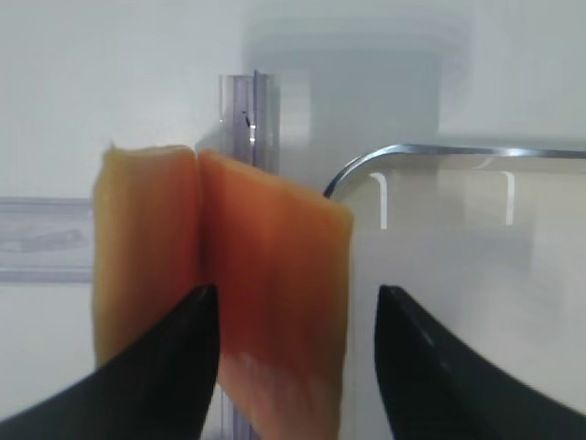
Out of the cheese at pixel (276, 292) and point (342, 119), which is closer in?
cheese at pixel (276, 292)
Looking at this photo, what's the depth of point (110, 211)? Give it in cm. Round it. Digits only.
8
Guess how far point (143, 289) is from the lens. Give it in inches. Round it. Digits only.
4
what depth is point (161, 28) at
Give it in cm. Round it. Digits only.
17
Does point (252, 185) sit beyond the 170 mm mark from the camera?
No.
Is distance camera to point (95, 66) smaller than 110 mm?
No.
